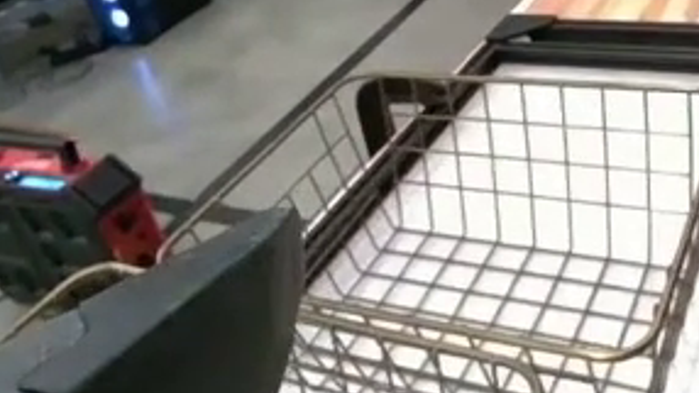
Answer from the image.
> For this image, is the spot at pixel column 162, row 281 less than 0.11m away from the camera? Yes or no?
Yes.
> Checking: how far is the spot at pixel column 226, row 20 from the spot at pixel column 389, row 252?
Around 3.094m.
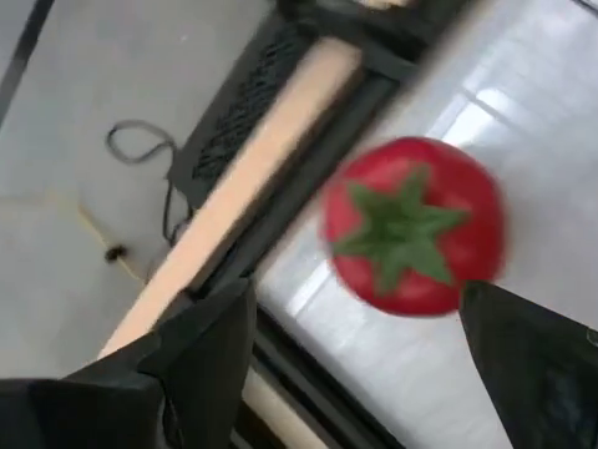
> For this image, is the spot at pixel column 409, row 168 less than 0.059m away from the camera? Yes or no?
No.
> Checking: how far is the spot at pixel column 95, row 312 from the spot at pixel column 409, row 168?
Around 1.576m.
